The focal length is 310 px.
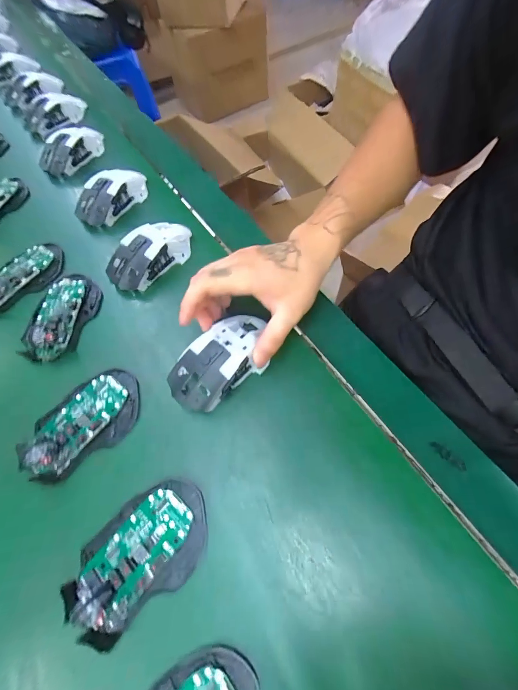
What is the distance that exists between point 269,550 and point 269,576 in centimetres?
1.6

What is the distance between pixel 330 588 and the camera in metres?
0.222

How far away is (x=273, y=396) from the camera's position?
0.295m

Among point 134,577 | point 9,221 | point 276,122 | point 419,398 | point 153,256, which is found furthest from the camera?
point 276,122

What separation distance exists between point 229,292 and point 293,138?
150.2 cm

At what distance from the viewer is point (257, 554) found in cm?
23.3

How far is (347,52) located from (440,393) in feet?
4.702

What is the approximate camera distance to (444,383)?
289mm

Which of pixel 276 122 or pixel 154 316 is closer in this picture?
pixel 154 316

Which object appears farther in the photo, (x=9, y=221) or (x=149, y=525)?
(x=9, y=221)

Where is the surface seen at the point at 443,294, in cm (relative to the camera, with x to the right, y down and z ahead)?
(17.5, -4.8, 29.2)

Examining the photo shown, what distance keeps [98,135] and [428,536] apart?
0.678 metres

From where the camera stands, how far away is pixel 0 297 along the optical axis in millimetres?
355

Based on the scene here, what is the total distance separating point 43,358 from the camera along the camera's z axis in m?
0.321

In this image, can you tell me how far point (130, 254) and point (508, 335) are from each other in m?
0.372

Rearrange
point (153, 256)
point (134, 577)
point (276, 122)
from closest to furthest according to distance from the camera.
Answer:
point (134, 577) → point (153, 256) → point (276, 122)

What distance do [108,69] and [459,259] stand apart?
1469mm

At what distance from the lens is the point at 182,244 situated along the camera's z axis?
37.6 centimetres

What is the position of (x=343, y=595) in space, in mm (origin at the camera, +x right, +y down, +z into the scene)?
(61, 181, 221)

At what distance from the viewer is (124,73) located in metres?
1.166

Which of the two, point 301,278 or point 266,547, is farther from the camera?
point 301,278

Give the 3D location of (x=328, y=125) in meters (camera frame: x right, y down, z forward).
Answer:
(0.309, -0.979, 1.366)

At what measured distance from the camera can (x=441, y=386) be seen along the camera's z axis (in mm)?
290
